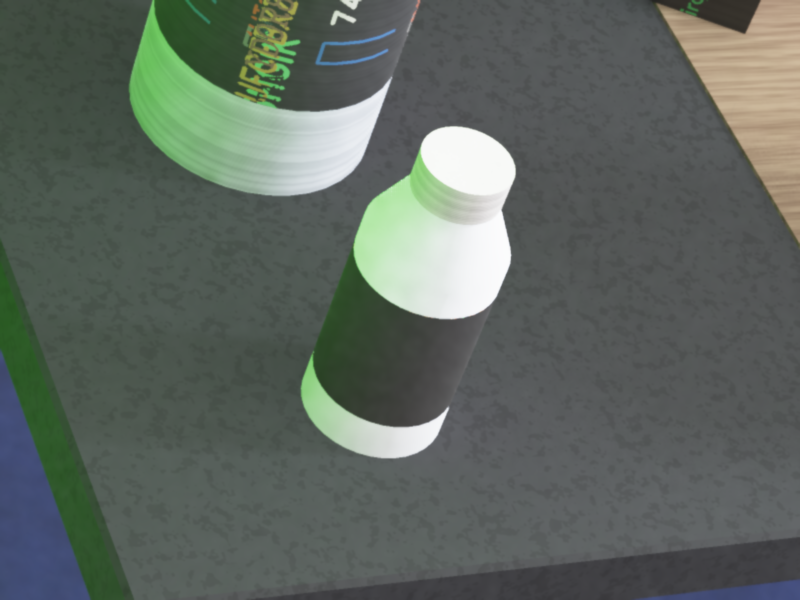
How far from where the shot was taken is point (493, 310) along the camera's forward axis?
106.4 centimetres

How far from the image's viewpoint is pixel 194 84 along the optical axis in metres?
1.049

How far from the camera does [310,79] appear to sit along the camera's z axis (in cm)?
103.7

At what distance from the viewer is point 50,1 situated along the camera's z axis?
111.5 centimetres

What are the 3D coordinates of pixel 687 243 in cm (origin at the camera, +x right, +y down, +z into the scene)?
(10.5, -2.1, 111.8)

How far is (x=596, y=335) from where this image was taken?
3.509 feet

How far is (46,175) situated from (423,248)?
0.552 feet

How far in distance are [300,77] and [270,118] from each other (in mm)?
21

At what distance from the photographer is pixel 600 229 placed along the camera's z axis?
43.71 inches

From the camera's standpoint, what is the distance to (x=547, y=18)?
1190 mm

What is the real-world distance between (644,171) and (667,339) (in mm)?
88

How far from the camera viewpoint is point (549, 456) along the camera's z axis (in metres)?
1.021

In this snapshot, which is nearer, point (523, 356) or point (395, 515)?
point (395, 515)

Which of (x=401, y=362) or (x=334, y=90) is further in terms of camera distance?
(x=334, y=90)

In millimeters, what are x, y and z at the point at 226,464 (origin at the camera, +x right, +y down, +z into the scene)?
(-55, 52, 978)

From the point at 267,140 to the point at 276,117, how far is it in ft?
0.036
